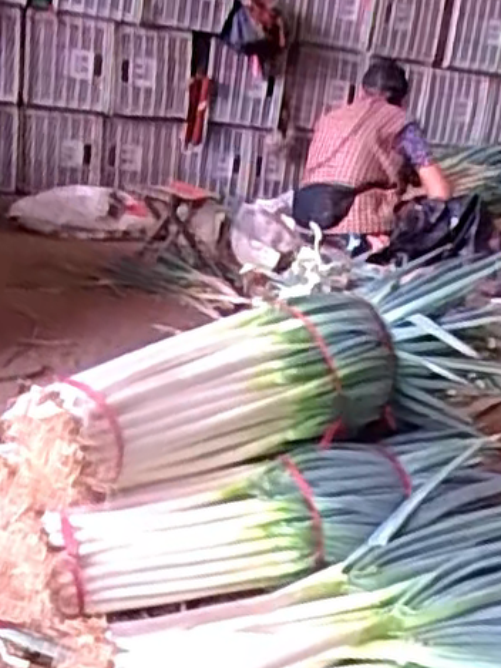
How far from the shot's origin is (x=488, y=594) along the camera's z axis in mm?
1336

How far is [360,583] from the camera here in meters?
1.421

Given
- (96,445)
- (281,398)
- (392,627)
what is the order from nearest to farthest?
(392,627) → (96,445) → (281,398)

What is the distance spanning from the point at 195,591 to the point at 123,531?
5.77 inches

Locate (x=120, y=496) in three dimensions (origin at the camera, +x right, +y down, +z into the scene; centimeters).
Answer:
(-20.4, 25.7, 149.1)

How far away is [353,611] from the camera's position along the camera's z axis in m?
1.328

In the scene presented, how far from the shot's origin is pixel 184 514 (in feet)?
4.965

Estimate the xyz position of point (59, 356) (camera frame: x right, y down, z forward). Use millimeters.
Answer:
(-536, 65, 2672)

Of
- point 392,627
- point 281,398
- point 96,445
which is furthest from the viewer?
point 281,398

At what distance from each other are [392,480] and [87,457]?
1.767ft

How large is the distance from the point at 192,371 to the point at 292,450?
0.717 feet

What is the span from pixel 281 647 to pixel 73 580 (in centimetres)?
35.1

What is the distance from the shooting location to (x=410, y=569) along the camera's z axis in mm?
1456

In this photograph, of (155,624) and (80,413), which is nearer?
(155,624)

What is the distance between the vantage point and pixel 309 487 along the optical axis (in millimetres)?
1571

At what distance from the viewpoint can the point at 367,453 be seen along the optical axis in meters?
1.670

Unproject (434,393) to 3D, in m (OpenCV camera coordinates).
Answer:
(0.351, 0.115, 1.753)

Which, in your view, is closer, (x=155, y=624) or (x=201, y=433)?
(x=155, y=624)

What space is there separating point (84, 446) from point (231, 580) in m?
0.320

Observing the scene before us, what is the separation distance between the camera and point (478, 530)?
5.120 feet

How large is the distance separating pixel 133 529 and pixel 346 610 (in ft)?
1.189

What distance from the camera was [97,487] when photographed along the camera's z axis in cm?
142.8

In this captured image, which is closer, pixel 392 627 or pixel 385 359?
pixel 392 627
